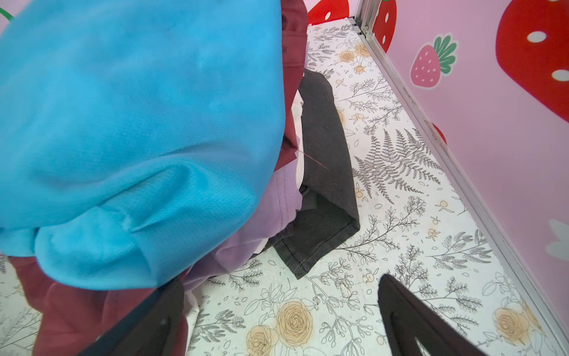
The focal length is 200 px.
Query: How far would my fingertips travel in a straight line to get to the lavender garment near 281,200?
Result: It measures 8.6cm.
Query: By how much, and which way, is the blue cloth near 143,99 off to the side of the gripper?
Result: Just about 7.0cm to the left.
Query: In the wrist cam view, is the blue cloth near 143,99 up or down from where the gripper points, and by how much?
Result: Approximately 7.3cm up.
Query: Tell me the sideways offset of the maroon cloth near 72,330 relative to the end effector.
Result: Something like 16.1cm to the left.
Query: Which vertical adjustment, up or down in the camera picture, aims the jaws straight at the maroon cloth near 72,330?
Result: It has to go down to point at the maroon cloth near 72,330.
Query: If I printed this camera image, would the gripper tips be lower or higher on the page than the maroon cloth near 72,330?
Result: In the camera image, the gripper tips appear higher than the maroon cloth near 72,330.
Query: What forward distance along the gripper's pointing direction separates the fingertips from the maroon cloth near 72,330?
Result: Still 2.7cm.
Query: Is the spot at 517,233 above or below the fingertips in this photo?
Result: In the photo, the spot at 517,233 is above the fingertips.
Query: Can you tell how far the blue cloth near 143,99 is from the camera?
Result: That's 10.3cm.
